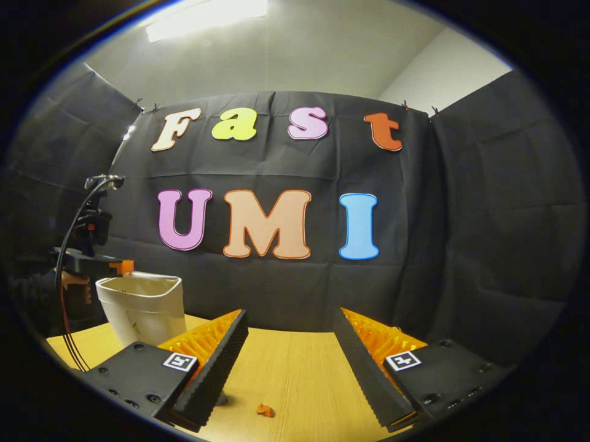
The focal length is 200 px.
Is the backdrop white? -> No, it's black.
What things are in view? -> Gripper fingers, a wooden table, a whitish bin, colourful letters, a black backdrop, cables, a small orange object and a ceiling light.
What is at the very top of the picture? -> A bright ceiling light.
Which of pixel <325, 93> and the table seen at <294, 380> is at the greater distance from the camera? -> Pixel <325, 93>
